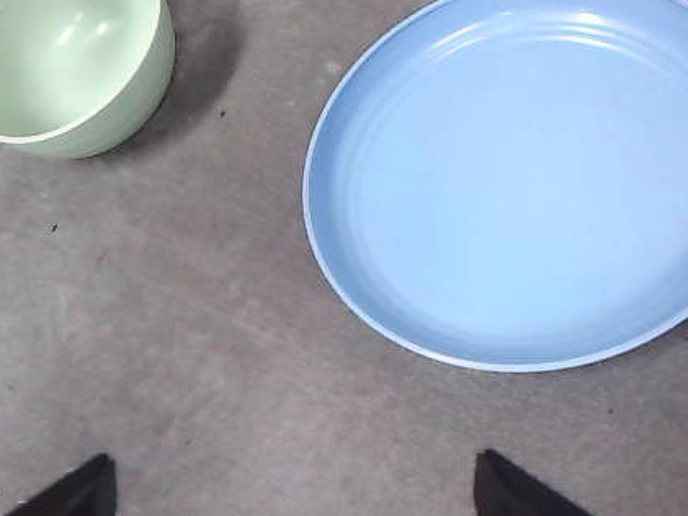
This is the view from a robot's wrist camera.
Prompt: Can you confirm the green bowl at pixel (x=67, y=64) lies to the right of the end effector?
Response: no

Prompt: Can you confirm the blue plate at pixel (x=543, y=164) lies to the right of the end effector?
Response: yes

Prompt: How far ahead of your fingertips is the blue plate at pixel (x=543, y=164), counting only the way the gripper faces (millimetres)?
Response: 241 millimetres from the fingertips.

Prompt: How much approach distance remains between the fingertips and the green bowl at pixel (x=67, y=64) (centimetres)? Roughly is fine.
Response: About 41 centimetres along the axis.

